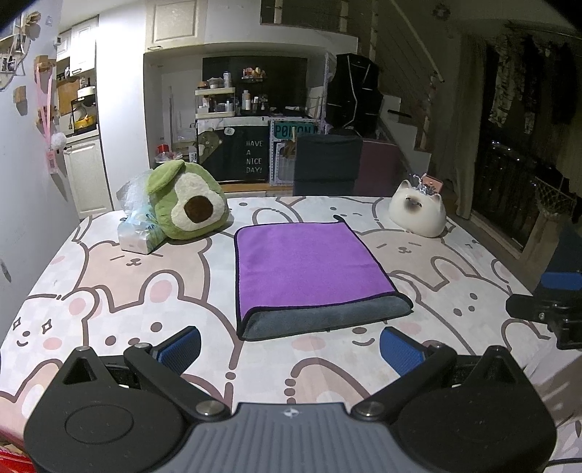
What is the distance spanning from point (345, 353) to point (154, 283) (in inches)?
14.40

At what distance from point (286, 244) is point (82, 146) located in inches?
91.73

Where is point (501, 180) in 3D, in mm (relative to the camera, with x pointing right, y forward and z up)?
(2330, 2220, 943)

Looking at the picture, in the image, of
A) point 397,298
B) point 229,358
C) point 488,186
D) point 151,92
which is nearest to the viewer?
point 229,358

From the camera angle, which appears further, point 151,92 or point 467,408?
point 151,92

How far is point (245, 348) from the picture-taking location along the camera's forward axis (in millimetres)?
378

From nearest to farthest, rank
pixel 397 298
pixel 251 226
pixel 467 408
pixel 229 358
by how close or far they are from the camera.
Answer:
pixel 467 408, pixel 229 358, pixel 397 298, pixel 251 226

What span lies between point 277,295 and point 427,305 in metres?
0.28

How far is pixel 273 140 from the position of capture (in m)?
2.07

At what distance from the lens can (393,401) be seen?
0.06m

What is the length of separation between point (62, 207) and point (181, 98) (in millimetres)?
1753

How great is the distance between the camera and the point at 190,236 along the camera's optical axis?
58.7cm

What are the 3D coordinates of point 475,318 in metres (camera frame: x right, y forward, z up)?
(0.366, 0.438, -0.104)

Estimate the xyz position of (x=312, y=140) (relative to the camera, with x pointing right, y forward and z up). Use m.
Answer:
(0.115, 1.299, 0.644)

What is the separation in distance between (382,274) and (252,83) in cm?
211.2

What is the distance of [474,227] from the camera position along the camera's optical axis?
99.44 inches

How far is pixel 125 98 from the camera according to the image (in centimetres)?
155.2

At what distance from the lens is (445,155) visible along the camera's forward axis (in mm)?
2742

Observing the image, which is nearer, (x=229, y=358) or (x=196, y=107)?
(x=229, y=358)

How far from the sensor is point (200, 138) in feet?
6.63

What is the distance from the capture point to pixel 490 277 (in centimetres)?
54.9

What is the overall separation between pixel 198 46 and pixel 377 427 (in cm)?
236.3

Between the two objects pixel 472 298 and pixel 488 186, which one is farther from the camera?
pixel 488 186
